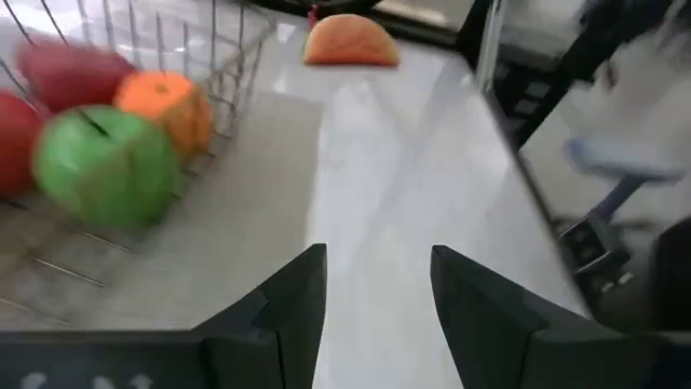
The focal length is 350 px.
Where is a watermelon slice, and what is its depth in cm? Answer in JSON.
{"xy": [349, 41], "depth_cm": 48.0}
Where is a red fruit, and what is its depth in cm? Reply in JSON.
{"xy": [19, 120], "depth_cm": 22.8}
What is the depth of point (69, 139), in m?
0.21
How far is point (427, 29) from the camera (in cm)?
60.8
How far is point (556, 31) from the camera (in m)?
0.65
